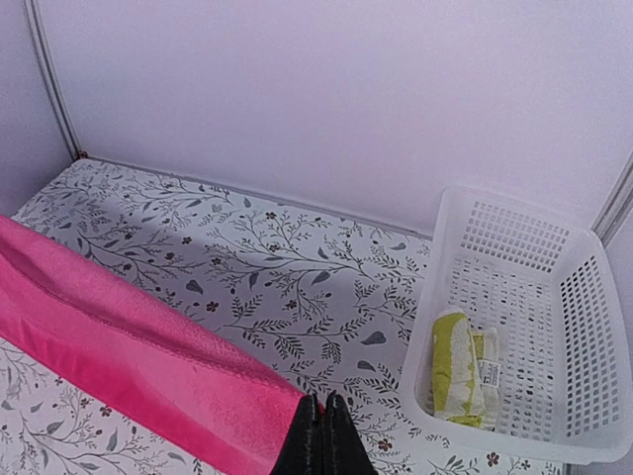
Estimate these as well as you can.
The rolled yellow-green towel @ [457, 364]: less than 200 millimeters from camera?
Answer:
No.
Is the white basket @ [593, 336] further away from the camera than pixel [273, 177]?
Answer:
No.
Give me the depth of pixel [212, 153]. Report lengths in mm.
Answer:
600 millimeters.
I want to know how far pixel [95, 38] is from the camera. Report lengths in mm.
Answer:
496 millimeters.
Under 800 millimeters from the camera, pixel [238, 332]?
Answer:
Yes.
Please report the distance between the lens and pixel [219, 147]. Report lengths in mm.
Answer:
584 millimeters.
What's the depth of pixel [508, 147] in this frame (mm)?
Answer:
400 millimeters.
